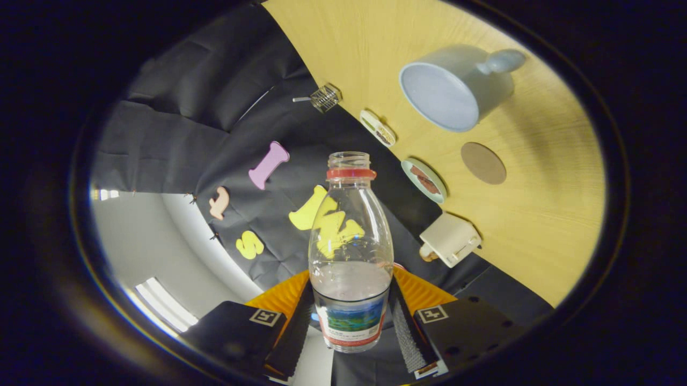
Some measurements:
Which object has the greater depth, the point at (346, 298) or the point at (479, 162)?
the point at (479, 162)
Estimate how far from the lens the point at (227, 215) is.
roughly 105.0cm
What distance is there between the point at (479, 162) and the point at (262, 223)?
roughly 109.9cm
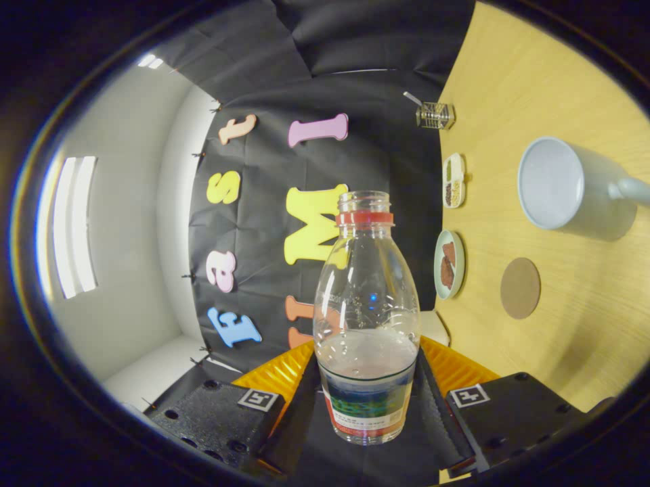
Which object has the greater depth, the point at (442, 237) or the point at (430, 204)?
the point at (430, 204)
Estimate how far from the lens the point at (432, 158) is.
roughly 71.9cm
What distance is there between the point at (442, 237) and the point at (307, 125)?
roughly 82.7cm
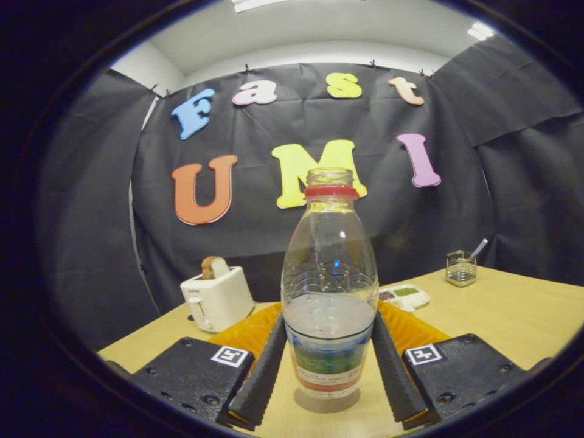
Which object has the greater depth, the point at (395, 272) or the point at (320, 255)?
the point at (395, 272)
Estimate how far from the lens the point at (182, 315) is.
roughly 54.3cm
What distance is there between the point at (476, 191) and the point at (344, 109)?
roughly 82.0cm
